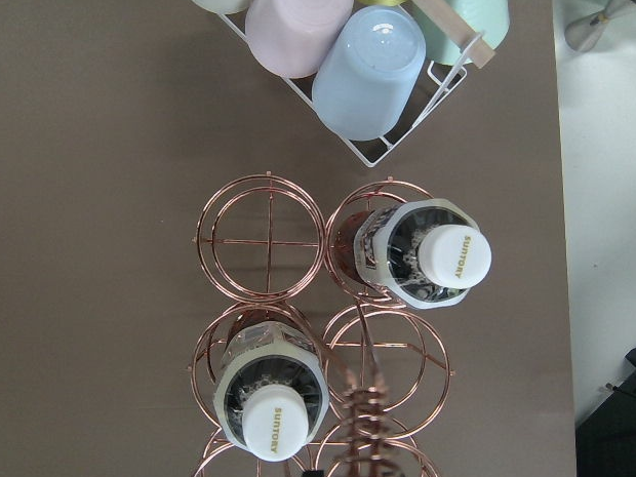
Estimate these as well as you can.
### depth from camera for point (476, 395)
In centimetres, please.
Looks like 46.9 cm.

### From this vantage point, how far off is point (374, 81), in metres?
About 0.333 m.

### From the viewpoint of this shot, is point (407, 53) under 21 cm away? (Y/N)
N

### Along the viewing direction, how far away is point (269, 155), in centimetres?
I'd estimate 47.3 cm.

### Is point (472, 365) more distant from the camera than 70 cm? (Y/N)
N

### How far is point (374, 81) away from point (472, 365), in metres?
Roughly 0.294 m.

